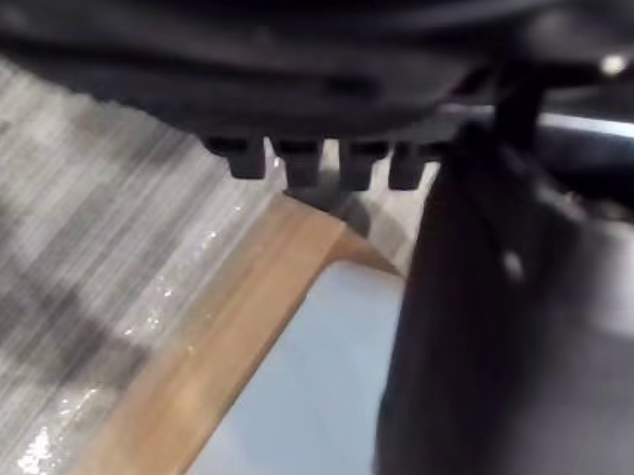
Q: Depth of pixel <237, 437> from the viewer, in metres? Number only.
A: 0.546
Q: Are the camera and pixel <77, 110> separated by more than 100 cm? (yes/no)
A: no
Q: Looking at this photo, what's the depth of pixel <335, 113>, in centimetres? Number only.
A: 6.4
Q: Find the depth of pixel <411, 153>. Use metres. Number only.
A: 0.099
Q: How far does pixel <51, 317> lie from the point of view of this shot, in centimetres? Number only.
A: 65.0
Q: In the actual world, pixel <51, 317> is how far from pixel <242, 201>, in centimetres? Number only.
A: 32.0
